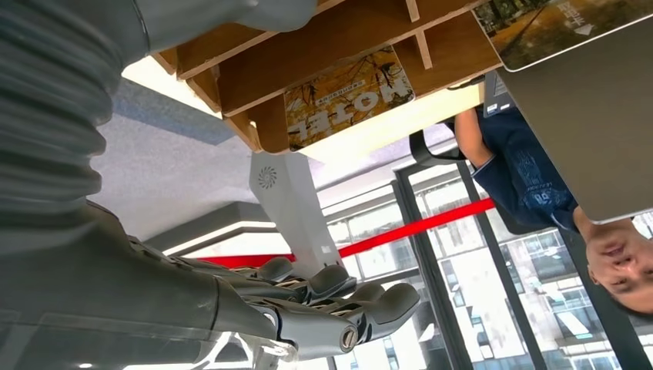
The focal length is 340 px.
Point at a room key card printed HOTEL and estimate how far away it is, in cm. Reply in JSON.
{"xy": [361, 89], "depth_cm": 14.5}
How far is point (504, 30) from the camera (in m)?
0.13
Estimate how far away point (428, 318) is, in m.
3.40
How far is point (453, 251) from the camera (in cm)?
346.5
